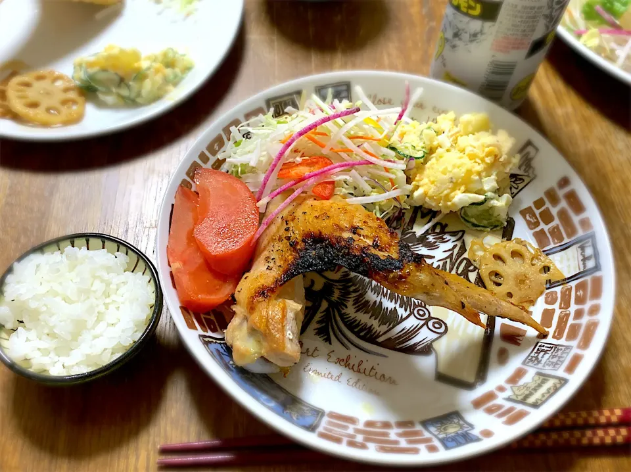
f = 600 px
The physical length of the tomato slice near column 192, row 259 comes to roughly 6 centimetres.
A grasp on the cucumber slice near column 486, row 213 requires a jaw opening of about 3 centimetres.
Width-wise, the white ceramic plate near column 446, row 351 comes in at 22 centimetres.
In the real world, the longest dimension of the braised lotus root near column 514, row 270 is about 5 centimetres.
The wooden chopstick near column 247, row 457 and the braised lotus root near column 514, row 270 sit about 17 centimetres from each other.
